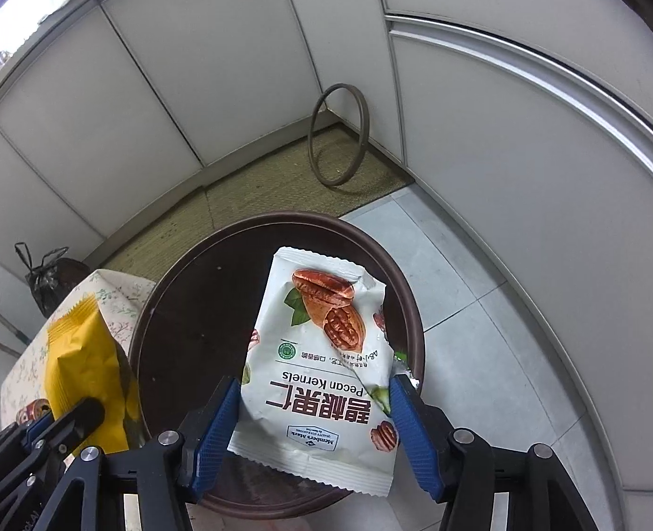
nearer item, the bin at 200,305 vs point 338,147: bin at 200,305
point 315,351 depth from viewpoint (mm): 112
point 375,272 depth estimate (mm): 225
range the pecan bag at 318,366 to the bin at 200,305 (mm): 232
